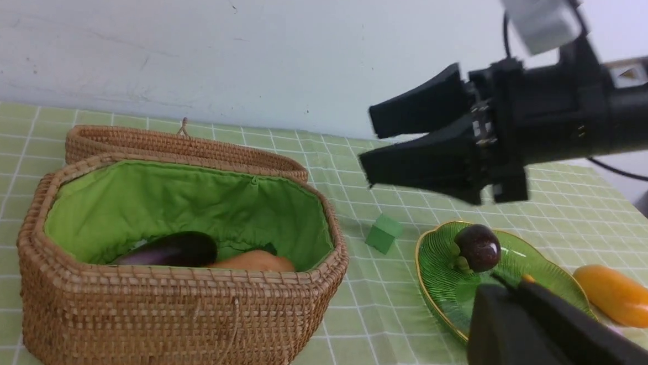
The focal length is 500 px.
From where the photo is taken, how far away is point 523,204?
0.933 metres

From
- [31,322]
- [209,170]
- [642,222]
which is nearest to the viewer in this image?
[31,322]

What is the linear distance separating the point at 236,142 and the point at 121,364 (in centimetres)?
44.5

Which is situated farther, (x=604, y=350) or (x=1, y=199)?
(x=1, y=199)

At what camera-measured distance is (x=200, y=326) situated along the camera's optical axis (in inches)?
15.64

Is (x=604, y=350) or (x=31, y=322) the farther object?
(x=31, y=322)

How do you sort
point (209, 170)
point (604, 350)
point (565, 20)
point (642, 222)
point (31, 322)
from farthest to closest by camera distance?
point (642, 222) → point (209, 170) → point (31, 322) → point (565, 20) → point (604, 350)

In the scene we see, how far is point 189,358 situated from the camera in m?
0.420

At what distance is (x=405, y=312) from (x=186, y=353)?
0.947ft

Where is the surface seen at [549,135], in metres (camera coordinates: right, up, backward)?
(0.130, 0.027, -0.293)

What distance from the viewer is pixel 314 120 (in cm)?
87.0

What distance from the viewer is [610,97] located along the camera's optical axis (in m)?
0.284

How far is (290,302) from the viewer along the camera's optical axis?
41.1cm

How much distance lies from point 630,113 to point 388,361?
0.363 m

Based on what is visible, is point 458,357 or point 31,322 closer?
point 31,322

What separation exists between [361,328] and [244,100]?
42.2cm

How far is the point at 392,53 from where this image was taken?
826 mm

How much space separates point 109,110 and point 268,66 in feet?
0.819

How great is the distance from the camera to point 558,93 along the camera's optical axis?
11.47 inches

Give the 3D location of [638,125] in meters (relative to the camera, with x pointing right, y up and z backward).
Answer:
(0.175, 0.031, -0.282)

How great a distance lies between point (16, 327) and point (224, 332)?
182mm

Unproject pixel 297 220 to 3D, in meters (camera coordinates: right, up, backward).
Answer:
(-0.027, -0.039, -0.506)

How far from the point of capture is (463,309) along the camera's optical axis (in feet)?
1.971
